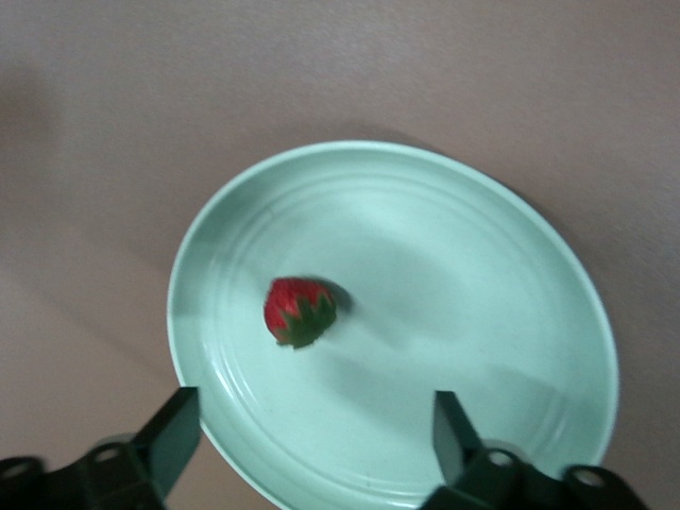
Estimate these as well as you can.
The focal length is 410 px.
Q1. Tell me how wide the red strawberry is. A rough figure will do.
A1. 3 centimetres

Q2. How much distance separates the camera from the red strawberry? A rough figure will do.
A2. 18 centimetres

